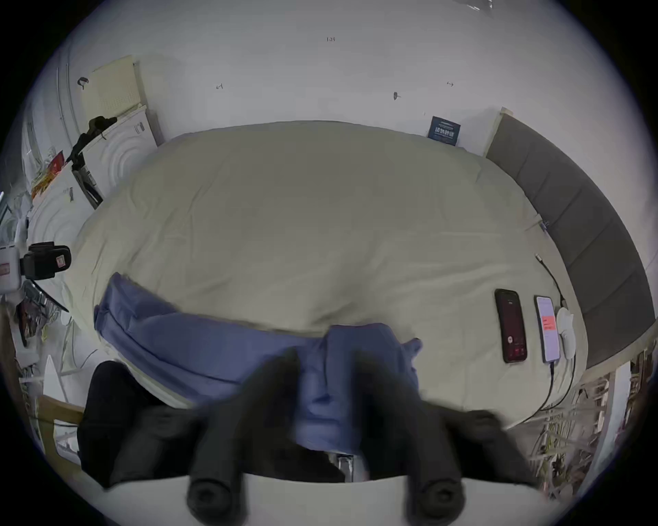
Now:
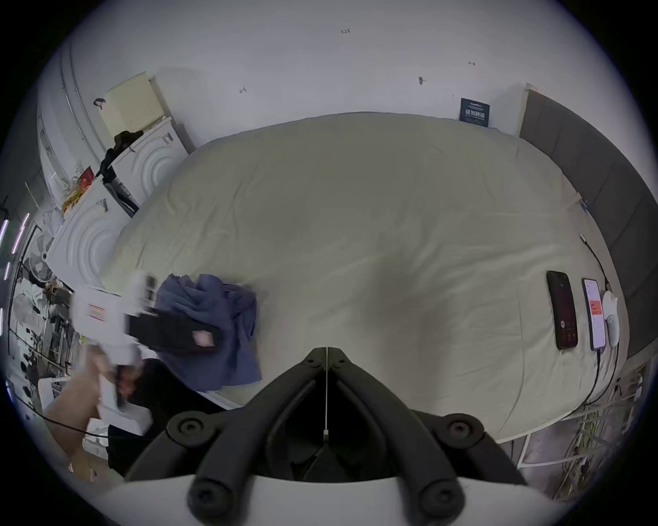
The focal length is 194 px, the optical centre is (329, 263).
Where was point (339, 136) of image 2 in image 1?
[304, 145]
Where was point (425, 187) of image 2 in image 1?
[379, 203]
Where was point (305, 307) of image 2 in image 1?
[252, 316]
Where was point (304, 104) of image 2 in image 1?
[277, 107]
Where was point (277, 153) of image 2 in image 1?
[241, 156]
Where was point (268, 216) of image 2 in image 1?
[223, 223]
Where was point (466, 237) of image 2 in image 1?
[414, 254]
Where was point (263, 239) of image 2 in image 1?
[217, 246]
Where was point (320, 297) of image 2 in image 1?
[267, 307]
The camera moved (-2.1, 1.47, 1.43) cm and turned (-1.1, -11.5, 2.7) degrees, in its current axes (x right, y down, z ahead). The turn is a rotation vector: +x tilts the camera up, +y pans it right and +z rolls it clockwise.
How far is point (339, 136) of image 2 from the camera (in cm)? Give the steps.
In image 1: (304, 145)
Lens distortion: too large to triangulate
Estimated depth ≈ 59.1 cm
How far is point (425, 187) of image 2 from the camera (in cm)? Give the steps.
In image 1: (379, 203)
Lens distortion: too large to triangulate
Estimated depth ≈ 36.8 cm
